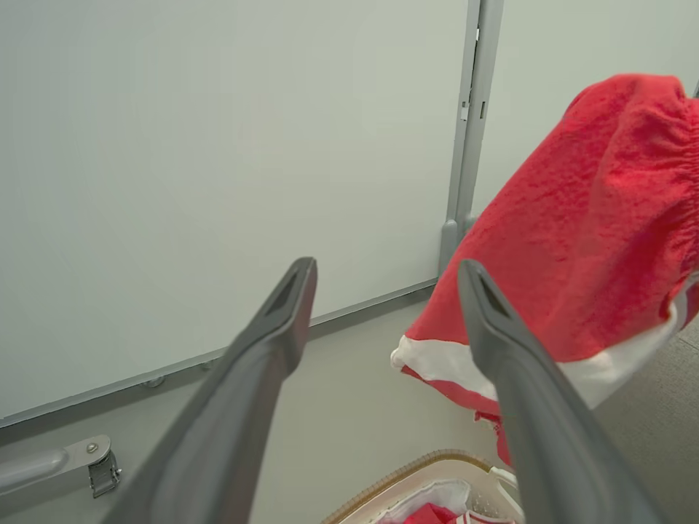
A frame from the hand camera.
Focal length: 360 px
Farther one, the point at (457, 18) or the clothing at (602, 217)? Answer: point at (457, 18)
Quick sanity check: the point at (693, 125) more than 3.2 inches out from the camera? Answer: yes
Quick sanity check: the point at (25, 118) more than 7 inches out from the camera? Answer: yes
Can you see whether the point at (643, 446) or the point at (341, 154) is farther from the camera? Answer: point at (341, 154)
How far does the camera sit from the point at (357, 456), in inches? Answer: 23.5
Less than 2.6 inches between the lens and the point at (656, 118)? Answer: no
